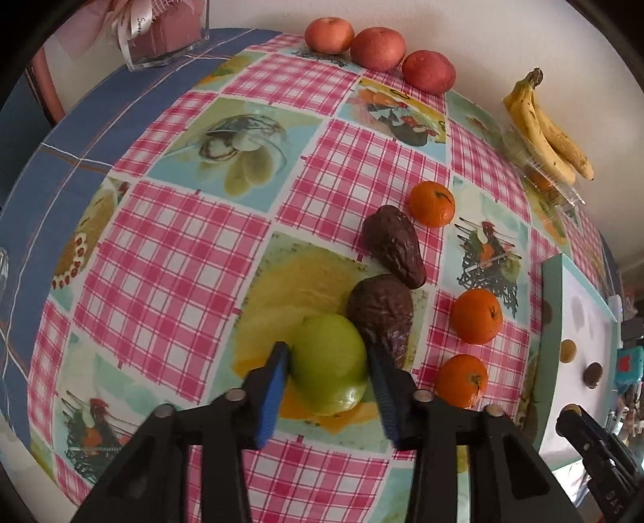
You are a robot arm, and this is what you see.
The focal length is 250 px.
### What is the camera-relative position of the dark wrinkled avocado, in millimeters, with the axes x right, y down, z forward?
(29, 14, 123)

